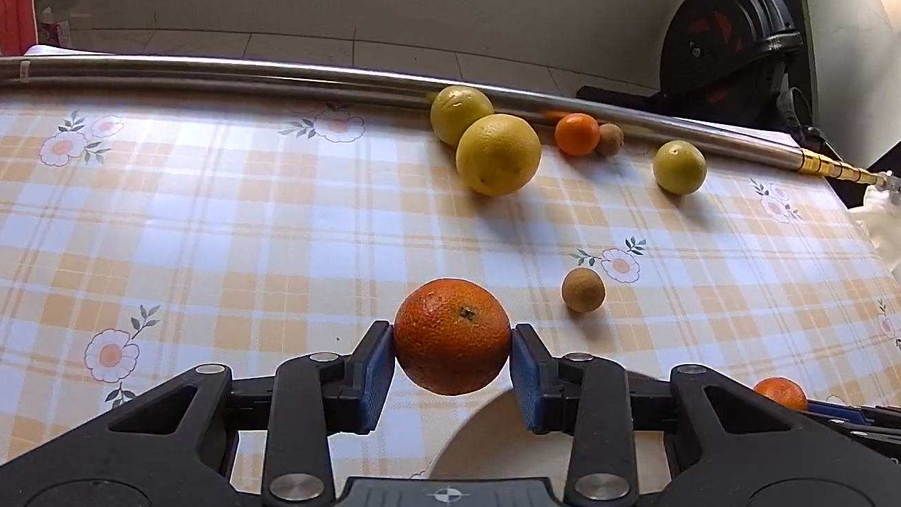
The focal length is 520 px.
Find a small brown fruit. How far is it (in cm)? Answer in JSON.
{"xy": [610, 141], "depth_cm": 42.4}
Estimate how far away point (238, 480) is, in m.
0.197
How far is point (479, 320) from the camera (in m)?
0.146
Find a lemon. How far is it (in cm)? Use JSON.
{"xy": [499, 148], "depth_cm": 33.1}
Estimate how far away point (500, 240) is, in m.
0.340
